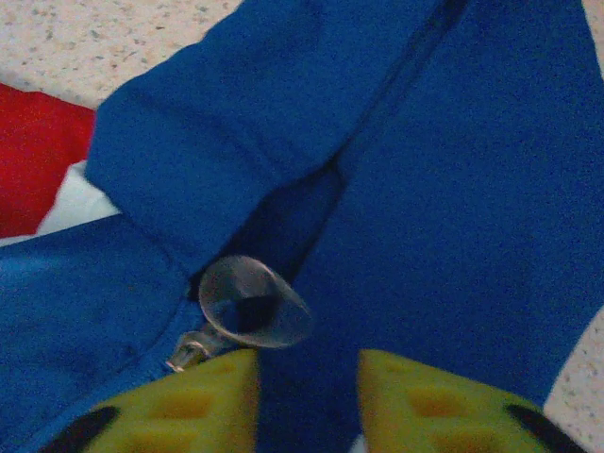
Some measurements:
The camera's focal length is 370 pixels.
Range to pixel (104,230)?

13.3 centimeters

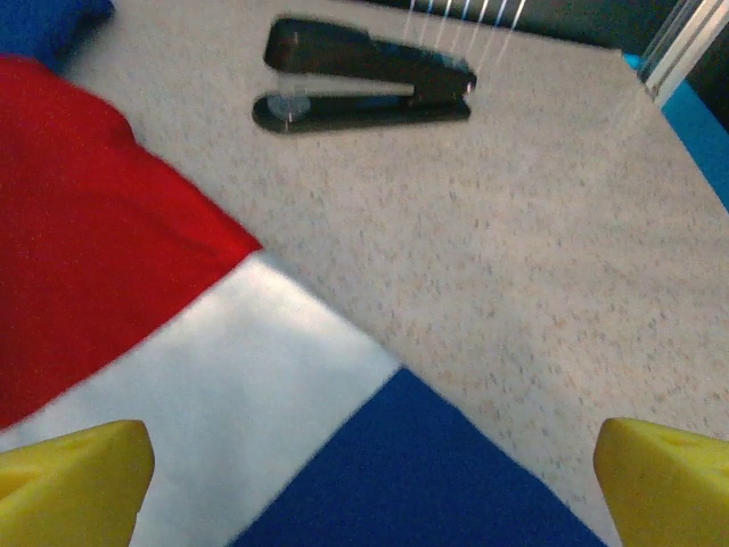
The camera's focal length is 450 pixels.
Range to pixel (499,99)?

36.3 centimeters

